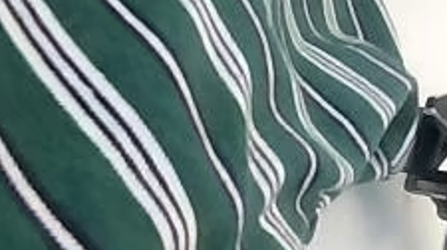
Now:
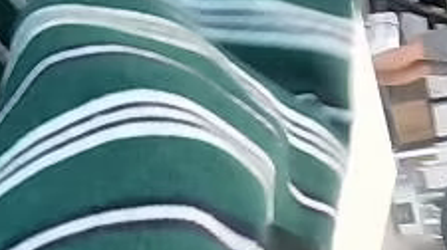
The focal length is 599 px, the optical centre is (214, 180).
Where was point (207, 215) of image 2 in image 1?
moved
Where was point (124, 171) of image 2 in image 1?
moved
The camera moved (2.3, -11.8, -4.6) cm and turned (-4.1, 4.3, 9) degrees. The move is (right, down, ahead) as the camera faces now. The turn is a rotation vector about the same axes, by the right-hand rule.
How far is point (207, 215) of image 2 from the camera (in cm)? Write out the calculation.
Same point in image 1: it moved, so can't triangulate
Depth by eye: about 7.7 cm
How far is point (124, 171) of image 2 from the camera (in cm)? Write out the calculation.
Same point in image 1: it moved, so can't triangulate
Depth by eye: about 7.8 cm
